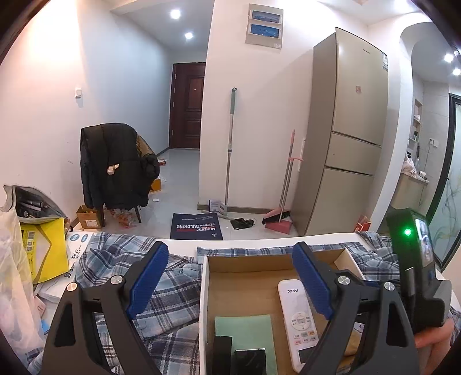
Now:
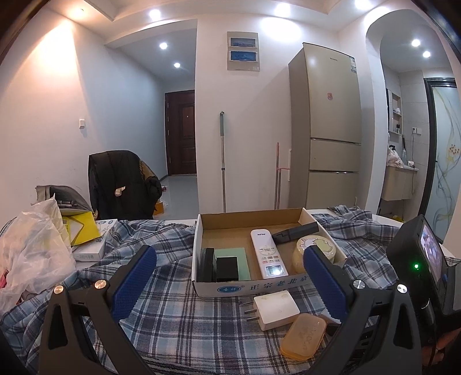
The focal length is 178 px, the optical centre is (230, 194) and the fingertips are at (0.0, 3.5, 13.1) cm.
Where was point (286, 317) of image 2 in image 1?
out of view
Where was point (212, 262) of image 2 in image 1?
[230, 357]
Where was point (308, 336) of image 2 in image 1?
out of view
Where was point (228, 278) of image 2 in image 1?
out of view
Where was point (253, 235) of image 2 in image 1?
[282, 291]
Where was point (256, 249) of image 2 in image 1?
[286, 319]
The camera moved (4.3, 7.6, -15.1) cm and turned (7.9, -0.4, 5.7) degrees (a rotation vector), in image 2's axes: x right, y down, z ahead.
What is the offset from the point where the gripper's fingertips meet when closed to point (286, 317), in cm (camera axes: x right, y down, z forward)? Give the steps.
Same point in image 1: out of view, so can't triangulate
Depth ≈ 16.4 cm
Right of the camera ≈ 6.6 cm
Down from the camera ≈ 14.4 cm
Offset = (right, down, depth) − fingertips = (6.6, 14.4, 16.4) − (0.0, 3.5, 13.1) = (6.6, 10.9, 3.3) cm
Would closing now pinch that exact spot? no
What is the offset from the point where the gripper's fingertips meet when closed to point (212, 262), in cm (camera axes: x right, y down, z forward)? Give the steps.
Same point in image 1: (230, 357)
Lens distortion: too large to triangulate
Depth ≈ 24.3 cm
Right of the camera ≈ -2.6 cm
Down from the camera ≈ 9.7 cm
Offset = (right, down, depth) − fingertips = (-2.6, 9.7, 24.3) − (0.0, 3.5, 13.1) = (-2.6, 6.2, 11.2) cm
Would closing now pinch that exact spot? no
